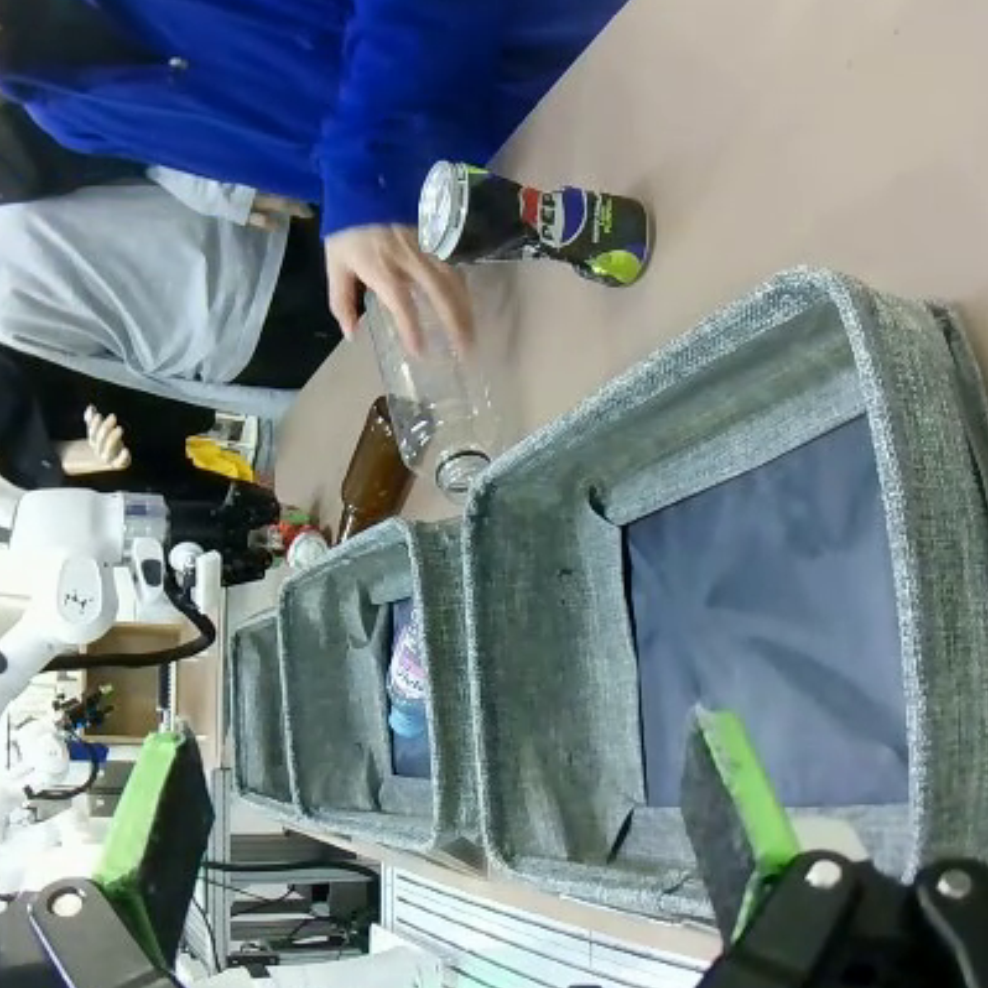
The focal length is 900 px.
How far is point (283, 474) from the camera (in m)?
1.299
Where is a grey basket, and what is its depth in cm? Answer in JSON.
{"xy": [810, 355], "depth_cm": 34.4}
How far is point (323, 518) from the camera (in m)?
1.091
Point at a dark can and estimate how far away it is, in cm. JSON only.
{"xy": [481, 216], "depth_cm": 46.9}
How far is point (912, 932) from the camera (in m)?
0.087
